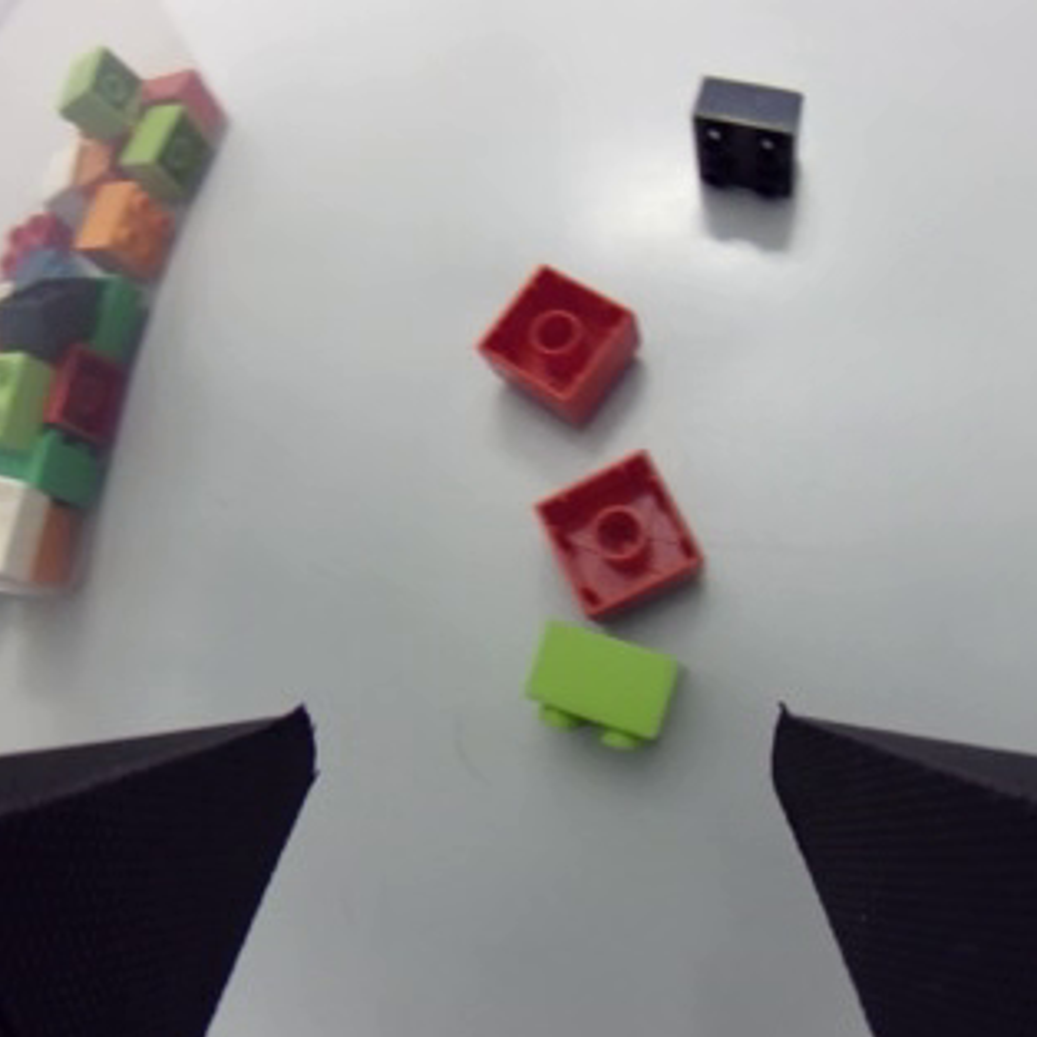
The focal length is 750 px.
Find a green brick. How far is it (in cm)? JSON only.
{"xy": [606, 678], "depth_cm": 16.4}
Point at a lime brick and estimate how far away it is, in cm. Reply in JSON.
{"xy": [163, 160], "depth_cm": 24.6}
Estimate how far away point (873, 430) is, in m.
0.192
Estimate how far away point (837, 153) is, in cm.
21.1
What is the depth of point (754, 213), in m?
0.213
